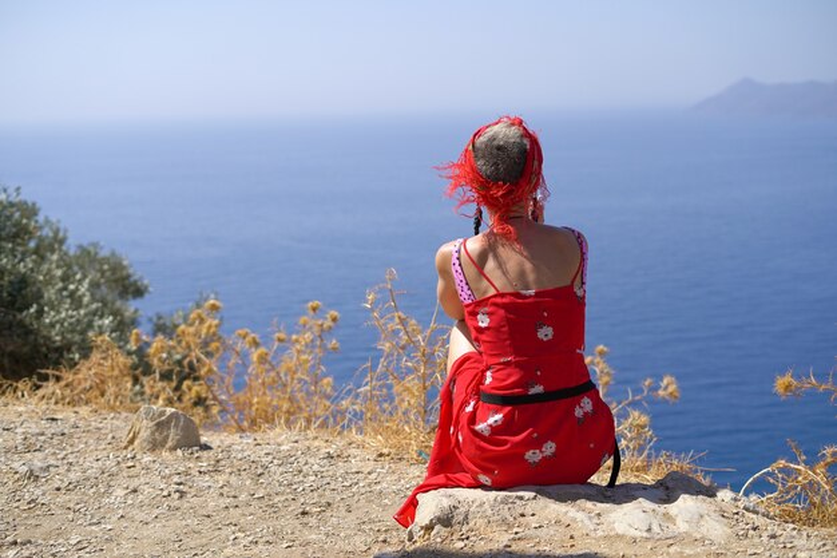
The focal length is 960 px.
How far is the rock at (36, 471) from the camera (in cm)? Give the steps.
Opposite edges: (17, 470), (54, 467)
Physical span ≈ 19.7 cm
Apparent span = √((54 - 17)² + (470 - 467)²) = 37 px
Depth = focal length · physical span / apparent span = 960 · 19.7 / 37 = 511.1 cm
